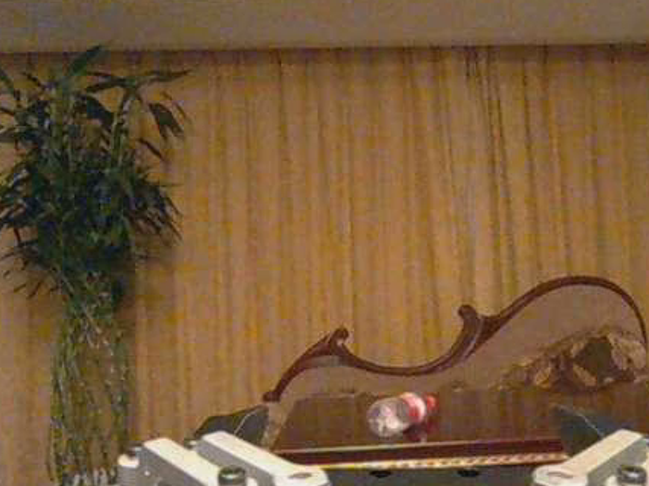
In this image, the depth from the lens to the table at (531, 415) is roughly 112 centimeters.
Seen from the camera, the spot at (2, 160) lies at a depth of 321 centimeters.
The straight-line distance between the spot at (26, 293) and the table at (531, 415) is 278 centimeters.
